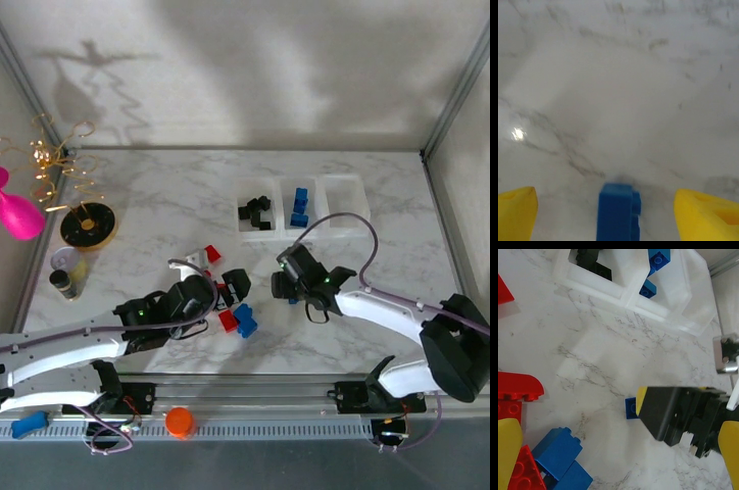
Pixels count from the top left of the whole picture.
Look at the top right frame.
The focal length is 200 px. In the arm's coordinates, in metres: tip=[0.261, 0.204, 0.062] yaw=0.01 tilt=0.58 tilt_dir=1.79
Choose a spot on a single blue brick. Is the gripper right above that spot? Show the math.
Single blue brick: pixel (618, 211)
Where the gripper would land: (610, 189)
Error right in the image ~ 0.004 m
Error up in the image ~ -0.011 m
Image right, in the arm's axes = (cos(yaw), sin(yaw)) = (cos(0.01), sin(0.01)) = (1.000, 0.010)
Image up, in the arm's axes = (-sin(yaw), cos(yaw)) = (-0.010, 1.000)
Move = error right * image right + error up * image up = 0.004 * (1.000, 0.010) + (-0.011) * (-0.010, 1.000) = (0.004, -0.011) m
Goal = tip + move = (0.261, 0.204) + (0.004, -0.011) = (0.265, 0.193) m
Distance to move = sqrt(0.004**2 + (-0.011)**2) = 0.012 m
Lined up (within 0.02 m)? 0.012 < 0.02, so yes
